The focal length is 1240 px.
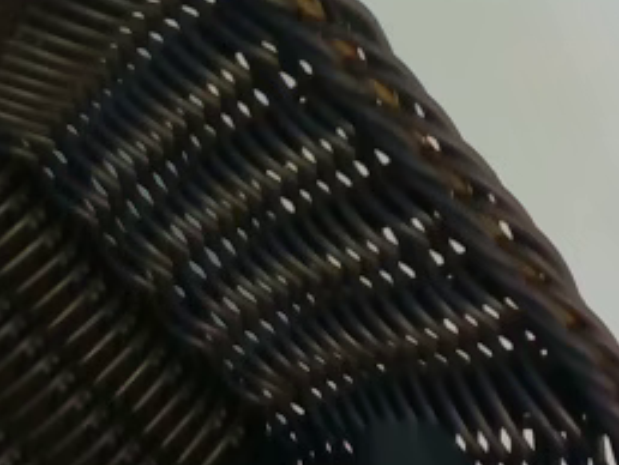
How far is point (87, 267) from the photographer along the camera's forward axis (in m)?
0.296

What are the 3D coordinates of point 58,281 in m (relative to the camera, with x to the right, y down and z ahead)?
(-0.059, 0.012, 0.292)

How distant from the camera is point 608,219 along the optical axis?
1.317ft

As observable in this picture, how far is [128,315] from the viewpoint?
0.987ft

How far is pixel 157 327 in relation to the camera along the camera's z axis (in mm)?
304

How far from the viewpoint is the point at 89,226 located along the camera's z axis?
293mm

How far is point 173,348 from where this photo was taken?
0.306 meters

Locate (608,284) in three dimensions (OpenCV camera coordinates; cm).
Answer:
(9.2, 1.5, 39.9)

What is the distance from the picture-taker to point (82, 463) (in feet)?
0.964

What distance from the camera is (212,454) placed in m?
0.310

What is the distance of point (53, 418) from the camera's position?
29.1cm
